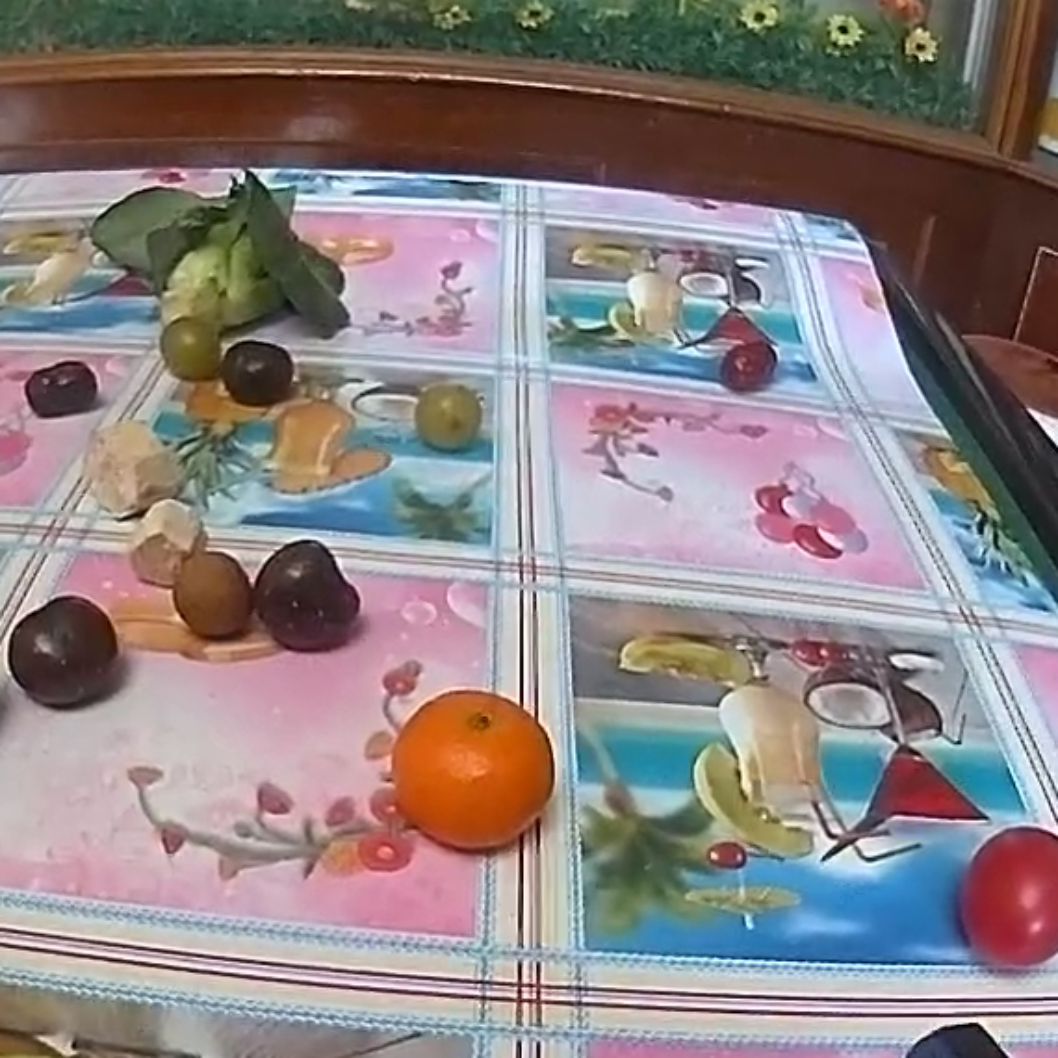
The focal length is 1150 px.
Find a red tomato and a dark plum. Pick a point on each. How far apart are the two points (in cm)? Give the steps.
Red tomato: pixel (1025, 893), depth ≈ 21.9 cm
Dark plum: pixel (64, 648), depth ≈ 27.1 cm
Gap across the image ≈ 22.4 cm
Depth gap = 27.1 - 21.9 = 5.2 cm
Distance = √(gap across the image² + depth gap²) = √(22.4² + 5.2²) = 23.0 cm
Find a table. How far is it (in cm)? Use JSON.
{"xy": [793, 982], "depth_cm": 22.7}
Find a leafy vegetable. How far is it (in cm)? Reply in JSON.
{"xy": [236, 258], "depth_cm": 44.6}
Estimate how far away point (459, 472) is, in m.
0.382
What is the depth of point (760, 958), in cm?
23.2
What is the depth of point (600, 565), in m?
0.341
